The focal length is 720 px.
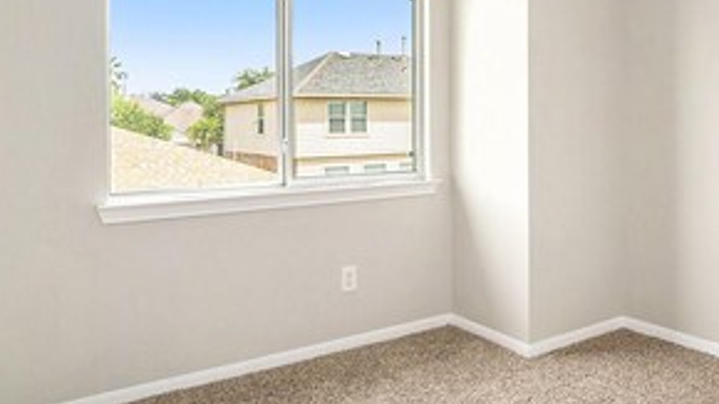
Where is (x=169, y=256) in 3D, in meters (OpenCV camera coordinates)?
(-0.75, 0.21, 3.28)

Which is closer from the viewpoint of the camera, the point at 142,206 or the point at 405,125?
the point at 142,206

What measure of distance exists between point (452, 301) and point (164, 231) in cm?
152

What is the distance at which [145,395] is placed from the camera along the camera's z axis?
3.27m

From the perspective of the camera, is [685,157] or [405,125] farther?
[405,125]

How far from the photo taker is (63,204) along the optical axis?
3076 mm

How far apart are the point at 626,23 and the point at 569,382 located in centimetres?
184

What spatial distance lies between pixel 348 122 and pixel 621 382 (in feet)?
5.95

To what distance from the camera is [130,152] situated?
3.25 metres

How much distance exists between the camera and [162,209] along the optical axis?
3210 mm

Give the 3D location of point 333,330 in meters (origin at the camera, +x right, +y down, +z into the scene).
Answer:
(-0.09, 0.61, 3.65)

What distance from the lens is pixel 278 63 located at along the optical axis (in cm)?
352

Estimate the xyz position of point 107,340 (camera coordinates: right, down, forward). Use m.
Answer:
(-0.94, 0.53, 3.20)

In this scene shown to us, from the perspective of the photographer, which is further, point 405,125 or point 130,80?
point 405,125

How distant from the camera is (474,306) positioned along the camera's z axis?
148 inches

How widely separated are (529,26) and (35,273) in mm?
2229

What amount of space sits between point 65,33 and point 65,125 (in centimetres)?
35

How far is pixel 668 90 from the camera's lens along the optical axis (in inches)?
130

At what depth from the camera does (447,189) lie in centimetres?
387

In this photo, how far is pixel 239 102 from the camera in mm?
3481

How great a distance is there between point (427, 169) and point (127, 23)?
157 centimetres
